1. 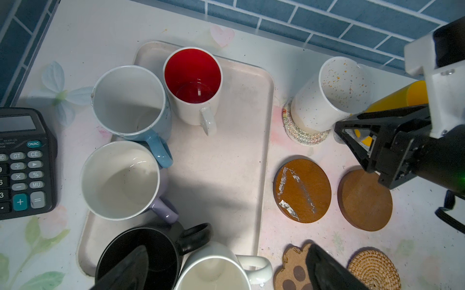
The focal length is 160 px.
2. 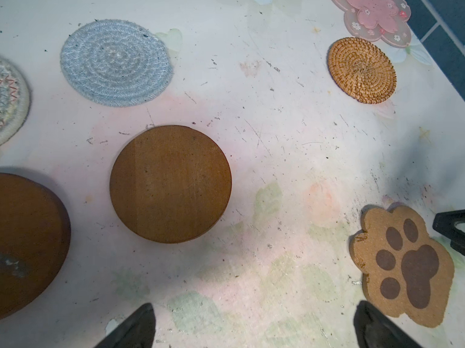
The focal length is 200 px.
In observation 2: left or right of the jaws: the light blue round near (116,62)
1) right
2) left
2)

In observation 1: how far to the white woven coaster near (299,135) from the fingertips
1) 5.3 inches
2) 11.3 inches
2)

